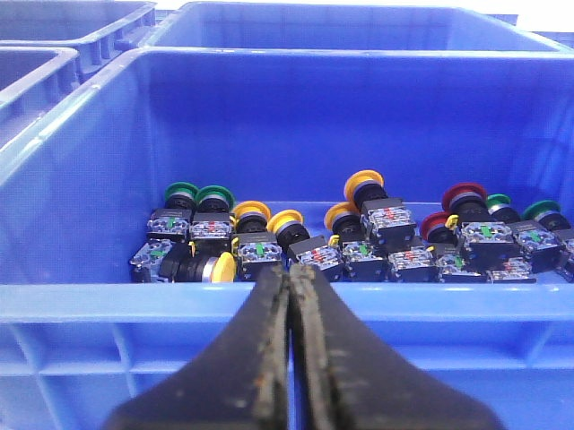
Seen from the camera, the surface at (507, 391) lies at a depth of 17 cm.
Seen from the camera, the surface at (506, 208) lies at a depth of 42 cm.
Seen from the camera, the surface at (492, 351) lies at a depth of 16 cm.
Seen from the camera, the surface at (144, 336) lies at a depth of 14 cm.
Seen from the camera, the surface at (408, 71) lies at a depth of 41 cm.
Seen from the camera, the surface at (62, 88) lies at a depth of 37 cm.
The distance from the surface at (144, 336) to the surface at (408, 71) is 34 cm.
